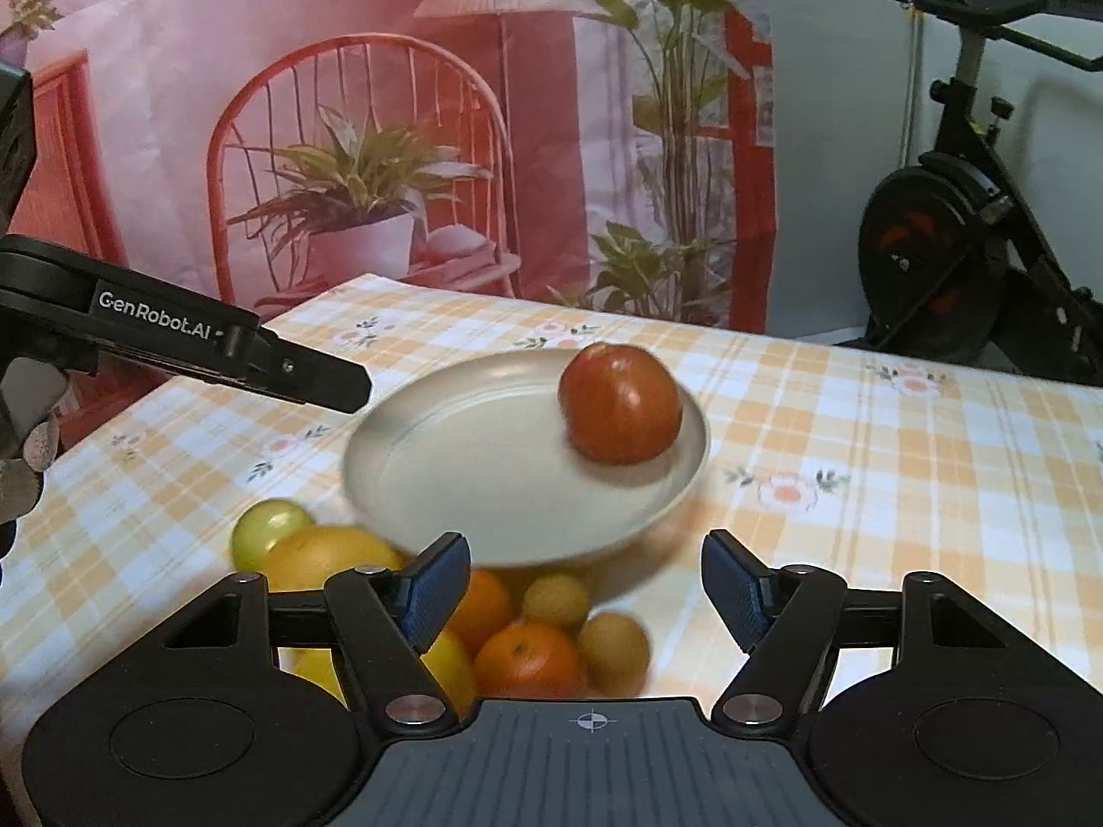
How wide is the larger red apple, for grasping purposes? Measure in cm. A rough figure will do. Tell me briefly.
Roughly 6cm.

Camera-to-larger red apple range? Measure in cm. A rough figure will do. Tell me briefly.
Roughly 28cm from the viewpoint.

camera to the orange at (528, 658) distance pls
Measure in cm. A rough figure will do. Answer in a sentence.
Its depth is about 18cm.

